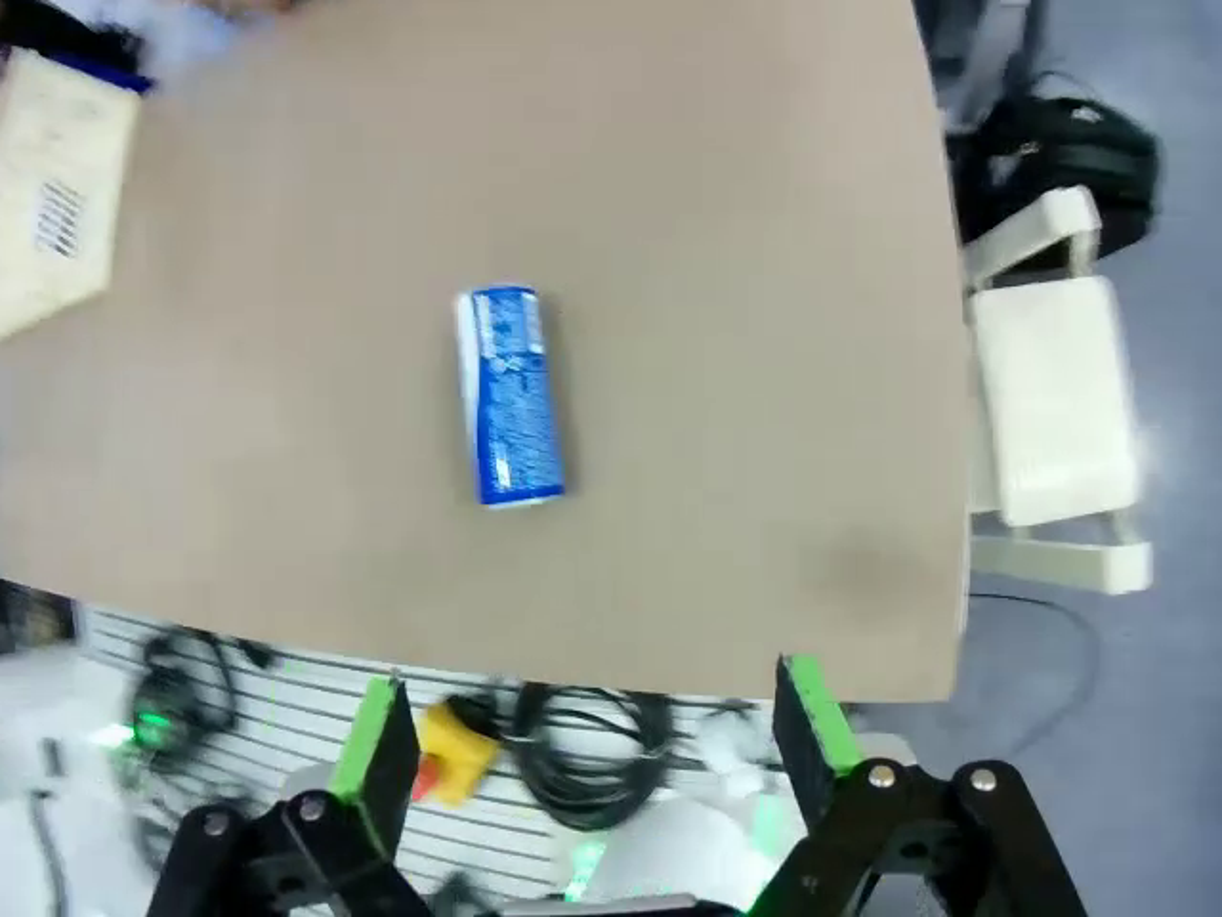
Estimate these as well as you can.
How much jaw opening does the blue can located at x=503, y=352 require (centimeters)? 5.3
What depth would a depth sensor at the camera report for the blue can located at x=503, y=352 (centimeters)? 39.0
Estimate the physical length of the blue can located at x=503, y=352 from the picture. Give it in centimeters. 12.8
